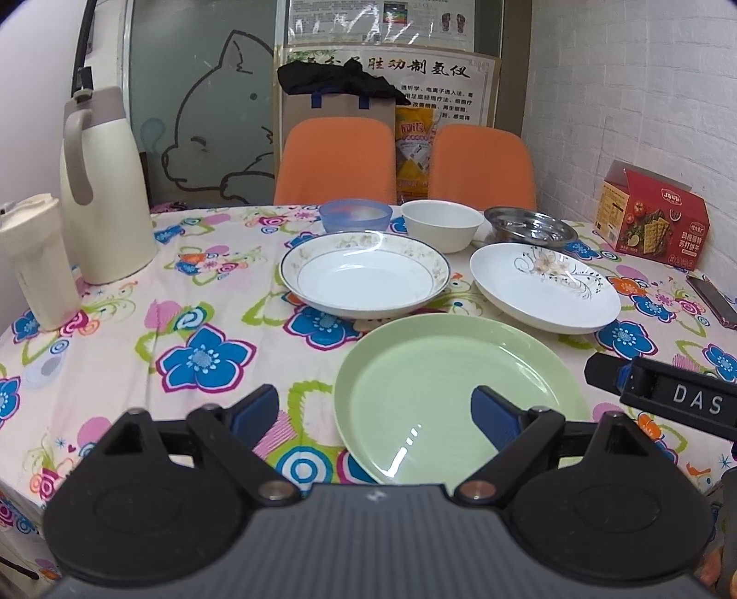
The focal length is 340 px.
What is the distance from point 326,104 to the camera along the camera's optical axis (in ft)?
3.610

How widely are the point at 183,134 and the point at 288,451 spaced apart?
1.692 metres

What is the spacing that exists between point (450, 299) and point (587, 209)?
2.842 ft

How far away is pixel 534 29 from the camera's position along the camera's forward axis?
1009 millimetres

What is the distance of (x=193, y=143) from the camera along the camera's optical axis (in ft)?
4.379

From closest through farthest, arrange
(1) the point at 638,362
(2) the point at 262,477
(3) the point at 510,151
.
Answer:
(2) the point at 262,477, (1) the point at 638,362, (3) the point at 510,151

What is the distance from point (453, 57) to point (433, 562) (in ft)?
5.179

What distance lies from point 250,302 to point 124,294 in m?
0.179

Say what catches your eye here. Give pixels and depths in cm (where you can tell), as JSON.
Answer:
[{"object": "flowered tablecloth", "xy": [198, 318], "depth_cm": 30.3}, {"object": "cream thermos jug", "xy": [104, 189], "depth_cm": 29.7}, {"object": "cream cup", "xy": [37, 258]}, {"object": "steel bowl", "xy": [530, 226], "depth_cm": 48.9}, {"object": "white bowl", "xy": [440, 225]}, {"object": "pale green plate", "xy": [456, 392], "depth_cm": 24.7}]

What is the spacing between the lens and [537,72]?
1081 mm

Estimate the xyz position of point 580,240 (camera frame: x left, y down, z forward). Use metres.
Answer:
(-0.369, -0.122, 0.548)

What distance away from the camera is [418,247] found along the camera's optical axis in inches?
15.80

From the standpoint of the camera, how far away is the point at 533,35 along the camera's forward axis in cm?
103.3

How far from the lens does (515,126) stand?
4.338ft

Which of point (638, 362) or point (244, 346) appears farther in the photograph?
point (244, 346)

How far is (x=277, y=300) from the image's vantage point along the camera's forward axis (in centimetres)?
33.9

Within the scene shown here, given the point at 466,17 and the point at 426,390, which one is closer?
the point at 426,390

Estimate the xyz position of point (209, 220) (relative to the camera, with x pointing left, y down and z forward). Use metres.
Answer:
(0.303, -0.152, 0.541)
